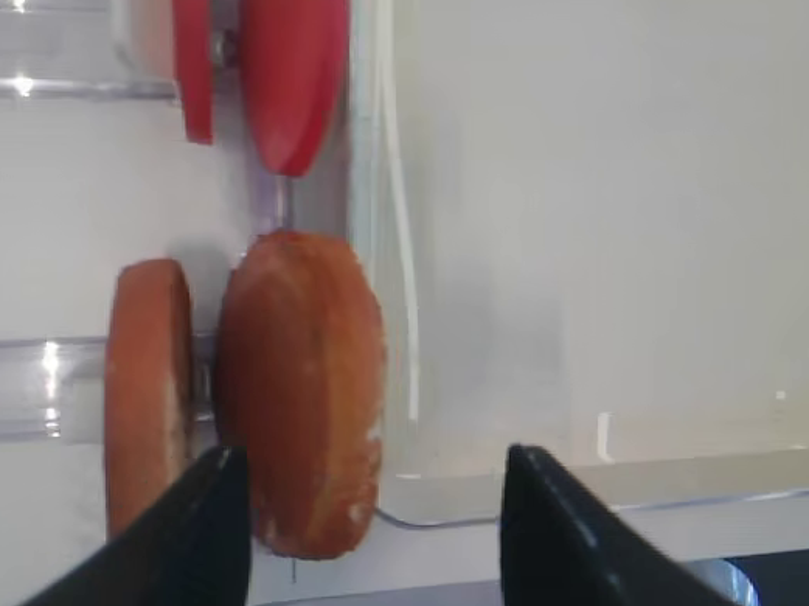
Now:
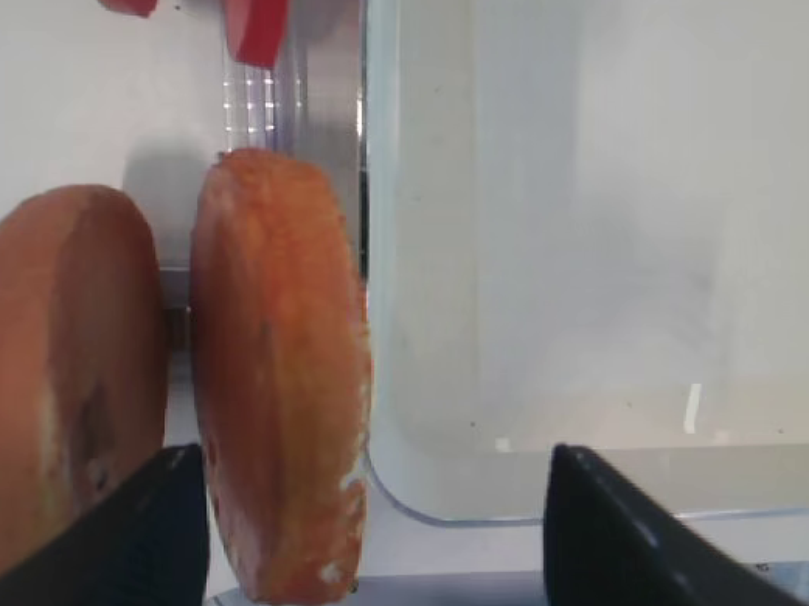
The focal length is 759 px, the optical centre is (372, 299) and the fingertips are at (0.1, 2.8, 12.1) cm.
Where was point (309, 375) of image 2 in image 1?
[350, 358]
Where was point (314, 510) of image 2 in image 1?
[350, 454]
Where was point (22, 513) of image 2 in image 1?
[155, 460]
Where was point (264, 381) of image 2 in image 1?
[314, 369]
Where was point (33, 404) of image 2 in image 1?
[162, 386]
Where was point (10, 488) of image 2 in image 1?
[148, 442]
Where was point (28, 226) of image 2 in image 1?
[144, 277]
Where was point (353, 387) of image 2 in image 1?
[376, 367]
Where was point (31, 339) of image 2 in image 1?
[161, 344]
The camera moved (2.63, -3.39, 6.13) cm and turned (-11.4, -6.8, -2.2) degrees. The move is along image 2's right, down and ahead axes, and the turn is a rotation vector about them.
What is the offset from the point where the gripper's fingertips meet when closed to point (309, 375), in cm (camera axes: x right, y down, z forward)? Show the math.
Match in image 1: (350, 358)
Lens distortion: small
With the camera's turn undone = (350, 358) rotated by (11.4, 6.8, 2.2) degrees = (441, 207)
Disparity in y = 207 - 375 = -168 px
Pixels from centre = 207 - 299 = -92 px
Depth = (focal length * move down - pixels from centre * move ahead) / disparity = (759 * (-3.39) - (-92) * 6.13) / (-168) = (-2573.01 - (-563.96)) / (-168) = -2009.05 / (-168) = 12.0 cm
Right of the camera = (x - centre x) * depth / focal length = (309 - 372) * 12.0 / 759 = -1.0 cm
Down from the camera = (y - centre y) * depth / focal length = (375 - 299) * 12.0 / 759 = 1.2 cm
From the fingertips = (right, down, depth) - fingertips = (-1.0, 1.2, 12.0) - (0.1, 2.8, 12.1) = (-1.1, -1.6, -0.1) cm
Between the fingers? maybe
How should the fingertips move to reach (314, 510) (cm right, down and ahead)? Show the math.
Match in image 1: (350, 454)
Lens distortion: small
With the camera's turn undone = (350, 454) rotated by (11.4, 6.8, 2.2) degrees = (437, 302)
Disparity in y = 302 - 510 = -208 px
Pixels from centre = 302 - 299 = 3 px
Depth = (focal length * move down - pixels from centre * move ahead) / disparity = (759 * (-3.39) - 3 * 6.13) / (-208) = (-2573.01 - 18.39) / (-208) = -2591.4 / (-208) = 12.5 cm
Right of the camera = (x - centre x) * depth / focal length = (314 - 372) * 12.5 / 759 = -1.0 cm
Down from the camera = (y - centre y) * depth / focal length = (510 - 299) * 12.5 / 759 = 3.5 cm
From the fingertips = (right, down, depth) - fingertips = (-1.0, 3.5, 12.5) - (0.1, 2.8, 12.1) = (-1.1, 0.7, 0.4) cm
Between the fingers? yes
